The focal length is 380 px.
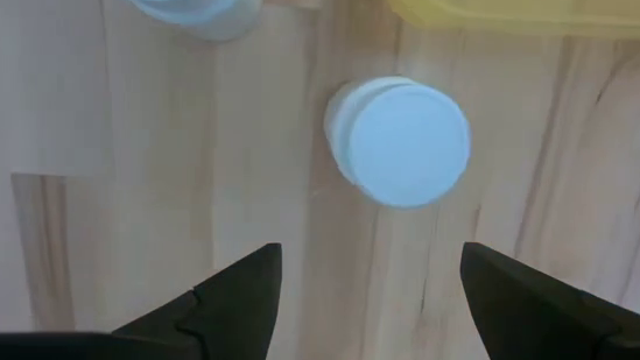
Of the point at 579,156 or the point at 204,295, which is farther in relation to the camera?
the point at 579,156

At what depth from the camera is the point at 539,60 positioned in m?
0.170

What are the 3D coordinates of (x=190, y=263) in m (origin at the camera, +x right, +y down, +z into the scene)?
(-0.063, 0.041, 0.186)

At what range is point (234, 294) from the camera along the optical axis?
7.2cm

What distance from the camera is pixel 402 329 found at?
201 millimetres

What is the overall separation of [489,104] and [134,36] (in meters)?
0.158

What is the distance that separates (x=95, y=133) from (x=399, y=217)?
0.471 ft

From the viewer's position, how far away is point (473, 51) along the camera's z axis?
0.168 metres

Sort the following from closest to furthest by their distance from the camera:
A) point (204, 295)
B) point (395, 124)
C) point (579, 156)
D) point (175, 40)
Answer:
1. point (204, 295)
2. point (395, 124)
3. point (175, 40)
4. point (579, 156)

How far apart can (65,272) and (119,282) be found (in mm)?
25

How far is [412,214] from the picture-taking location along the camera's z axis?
0.186 meters

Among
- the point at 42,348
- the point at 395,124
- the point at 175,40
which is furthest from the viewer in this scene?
the point at 175,40

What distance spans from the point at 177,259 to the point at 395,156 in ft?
0.422

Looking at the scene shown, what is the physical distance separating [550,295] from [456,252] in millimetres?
126

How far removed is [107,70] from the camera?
163mm

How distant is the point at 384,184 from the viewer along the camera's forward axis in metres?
0.106

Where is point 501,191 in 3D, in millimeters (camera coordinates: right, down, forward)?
(91, 6, 185)

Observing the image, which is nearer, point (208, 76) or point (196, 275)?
point (208, 76)

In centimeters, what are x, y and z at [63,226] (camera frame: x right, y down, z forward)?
(-11.8, 2.2, 17.8)

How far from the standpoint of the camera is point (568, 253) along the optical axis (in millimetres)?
195

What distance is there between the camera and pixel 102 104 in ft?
0.545

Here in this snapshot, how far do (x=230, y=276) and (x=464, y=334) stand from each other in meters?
0.172

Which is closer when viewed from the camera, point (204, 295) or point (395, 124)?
point (204, 295)
